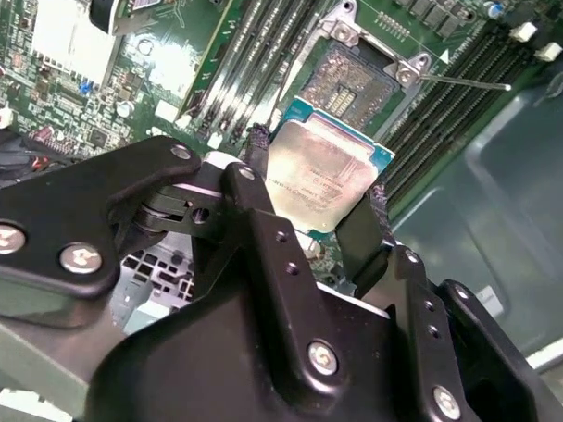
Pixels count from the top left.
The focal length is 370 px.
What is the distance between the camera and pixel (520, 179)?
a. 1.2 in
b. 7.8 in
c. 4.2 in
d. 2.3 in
b
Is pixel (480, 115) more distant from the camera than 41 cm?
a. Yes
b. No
b
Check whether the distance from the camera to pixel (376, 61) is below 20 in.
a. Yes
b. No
a
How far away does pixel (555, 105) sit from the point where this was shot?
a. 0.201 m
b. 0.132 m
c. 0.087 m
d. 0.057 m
a
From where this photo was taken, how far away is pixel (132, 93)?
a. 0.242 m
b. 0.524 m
a
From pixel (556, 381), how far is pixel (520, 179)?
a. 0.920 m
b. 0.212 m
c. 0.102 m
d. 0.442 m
c
